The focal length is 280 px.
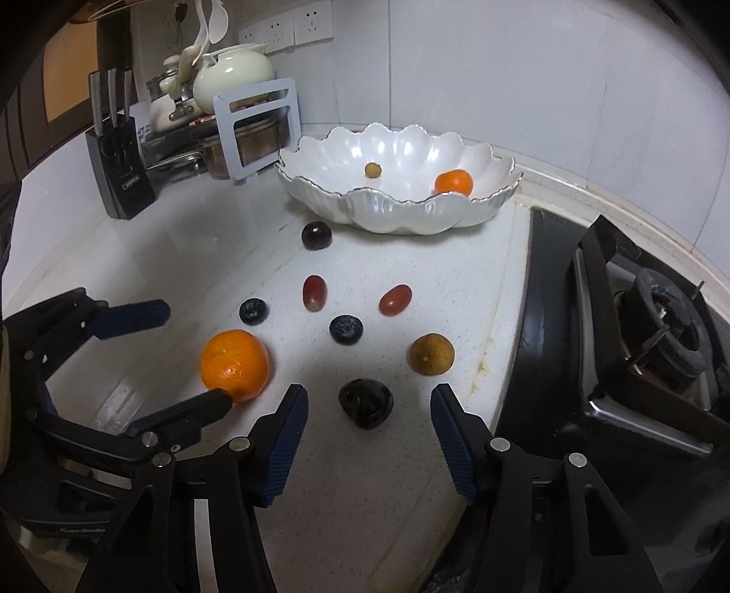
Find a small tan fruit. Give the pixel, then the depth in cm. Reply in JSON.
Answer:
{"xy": [373, 170], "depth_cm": 35.2}

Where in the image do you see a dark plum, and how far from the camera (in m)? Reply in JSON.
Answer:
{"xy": [366, 403], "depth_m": 0.141}

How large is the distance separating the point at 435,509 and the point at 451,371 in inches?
3.47

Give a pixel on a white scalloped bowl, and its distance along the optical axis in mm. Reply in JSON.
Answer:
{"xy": [397, 205], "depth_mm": 203}

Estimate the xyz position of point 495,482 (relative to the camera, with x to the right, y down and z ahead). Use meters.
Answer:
(0.035, 0.046, 0.062)

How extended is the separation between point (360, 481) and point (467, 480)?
0.082 m

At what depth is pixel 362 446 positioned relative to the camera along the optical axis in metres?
0.145

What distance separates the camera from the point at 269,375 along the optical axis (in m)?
0.163

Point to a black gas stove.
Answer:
[639, 319]

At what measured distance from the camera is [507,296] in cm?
21.9

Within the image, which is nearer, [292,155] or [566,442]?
[566,442]

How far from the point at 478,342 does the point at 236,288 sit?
0.676ft

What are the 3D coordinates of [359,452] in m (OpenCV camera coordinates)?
(-0.005, 0.077, 0.142)

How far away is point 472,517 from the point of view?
10.8 cm

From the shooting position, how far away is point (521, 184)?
0.358 meters

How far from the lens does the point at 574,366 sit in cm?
16.5

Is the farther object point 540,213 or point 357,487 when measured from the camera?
point 540,213

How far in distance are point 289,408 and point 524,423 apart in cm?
13.5

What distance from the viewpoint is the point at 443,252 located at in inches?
10.17

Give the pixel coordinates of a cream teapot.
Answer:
[233, 75]

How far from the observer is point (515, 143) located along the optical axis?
1.082 ft

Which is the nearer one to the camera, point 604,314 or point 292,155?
point 604,314

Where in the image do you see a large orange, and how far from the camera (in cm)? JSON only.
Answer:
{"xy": [235, 365], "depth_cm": 14.4}
